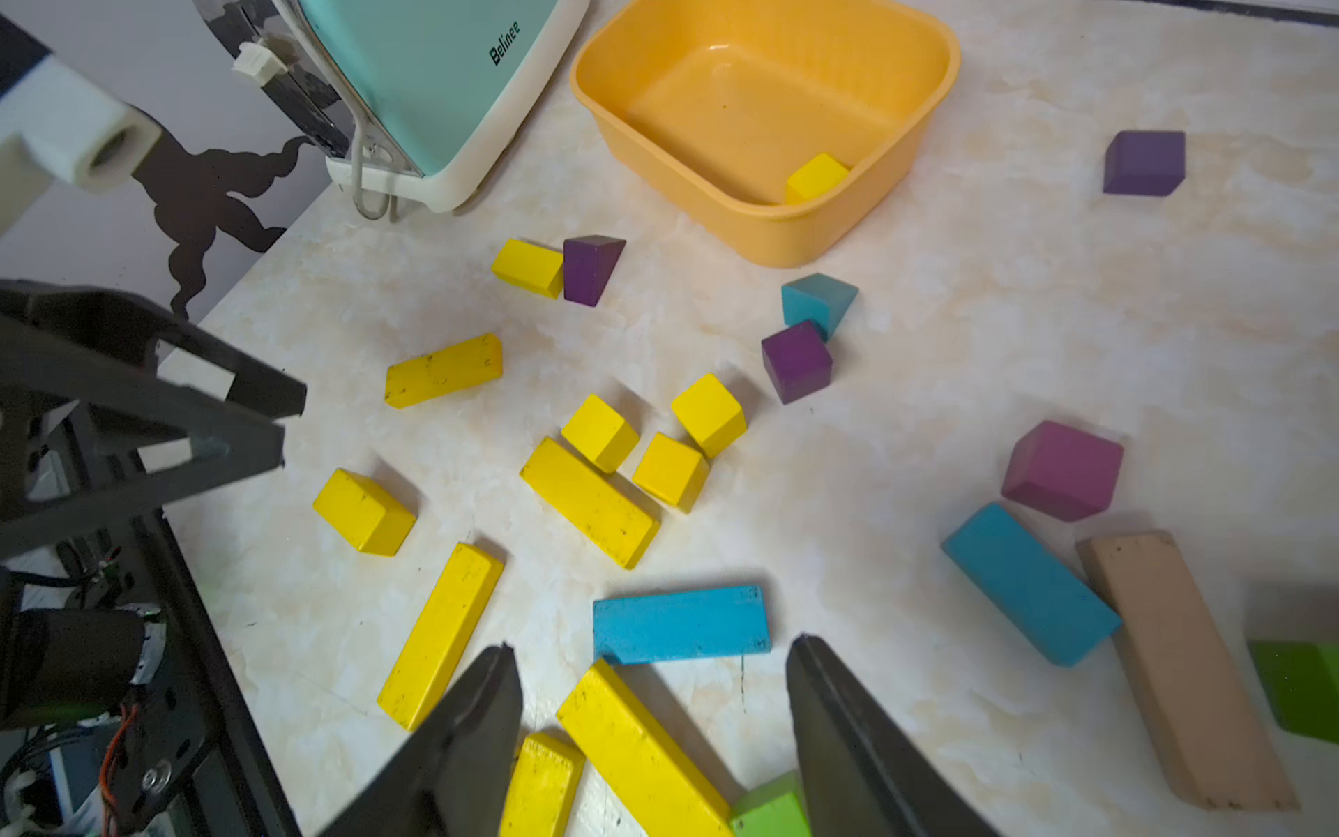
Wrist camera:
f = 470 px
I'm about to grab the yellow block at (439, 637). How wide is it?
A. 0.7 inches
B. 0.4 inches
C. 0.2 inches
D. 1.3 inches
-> D. 1.3 inches
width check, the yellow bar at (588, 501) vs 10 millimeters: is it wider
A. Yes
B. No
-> A. Yes
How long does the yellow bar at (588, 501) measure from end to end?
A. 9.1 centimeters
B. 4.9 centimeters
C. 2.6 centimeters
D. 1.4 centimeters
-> A. 9.1 centimeters
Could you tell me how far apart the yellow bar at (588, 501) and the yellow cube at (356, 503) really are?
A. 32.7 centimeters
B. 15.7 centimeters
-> B. 15.7 centimeters
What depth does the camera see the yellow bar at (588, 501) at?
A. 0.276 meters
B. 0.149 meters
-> A. 0.276 meters
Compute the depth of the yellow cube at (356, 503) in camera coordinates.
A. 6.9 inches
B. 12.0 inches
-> B. 12.0 inches
